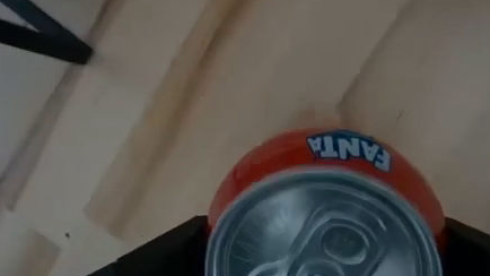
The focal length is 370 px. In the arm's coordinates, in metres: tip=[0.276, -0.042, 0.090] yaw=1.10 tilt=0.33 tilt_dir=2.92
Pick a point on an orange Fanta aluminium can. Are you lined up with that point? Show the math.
Orange Fanta aluminium can: pixel (324, 261)
Going straight down, the gripper lands at: (324, 235)
Error right in the image: about 0.000 m
Error up in the image: about -0.002 m
Image right, in the arm's axes = (cos(yaw), sin(yaw)) = (cos(1.10), sin(1.10)) = (0.454, 0.891)
Image up, in the arm's axes = (-sin(yaw), cos(yaw)) = (-0.891, 0.454)
Move = error right * image right + error up * image up = 0.000 * (0.454, 0.891) + (-0.002) * (-0.891, 0.454) = (0.002, -0.001) m
Goal = tip + move = (0.276, -0.042) + (0.002, -0.001) = (0.278, -0.043) m
Distance to move = sqrt(0.002^2 + (-0.001)^2) = 0.002 m
Lined up (within 0.02 m)? 0.002 < 0.02, so yes
